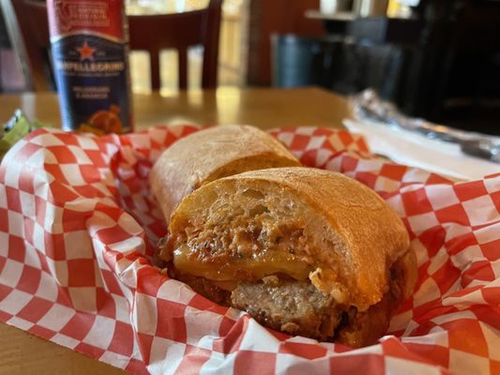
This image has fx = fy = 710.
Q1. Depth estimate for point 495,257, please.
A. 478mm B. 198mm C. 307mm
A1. C. 307mm

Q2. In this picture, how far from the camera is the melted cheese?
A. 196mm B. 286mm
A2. B. 286mm

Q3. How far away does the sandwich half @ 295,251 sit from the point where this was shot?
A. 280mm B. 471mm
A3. A. 280mm

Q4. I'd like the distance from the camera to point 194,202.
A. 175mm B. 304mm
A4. B. 304mm

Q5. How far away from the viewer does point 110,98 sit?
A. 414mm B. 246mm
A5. A. 414mm

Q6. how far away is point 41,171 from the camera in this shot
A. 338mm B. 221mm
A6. A. 338mm

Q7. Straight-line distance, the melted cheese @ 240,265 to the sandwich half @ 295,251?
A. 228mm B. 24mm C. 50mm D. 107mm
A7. B. 24mm

